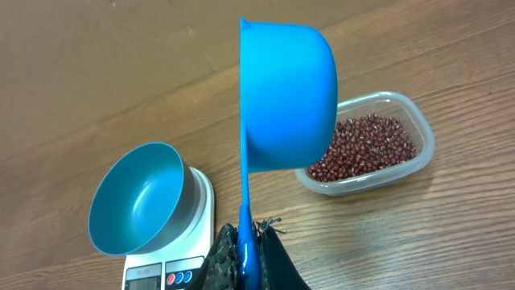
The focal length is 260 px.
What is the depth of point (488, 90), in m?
0.36
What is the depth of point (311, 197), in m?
0.38
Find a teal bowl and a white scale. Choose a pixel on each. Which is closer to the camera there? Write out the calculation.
Teal bowl: at (142, 210), depth ≈ 43.4 cm
White scale: at (159, 270), depth ≈ 38.3 cm
Comparison: 38.3 < 43.4
Closer: white scale
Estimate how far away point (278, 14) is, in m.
0.54
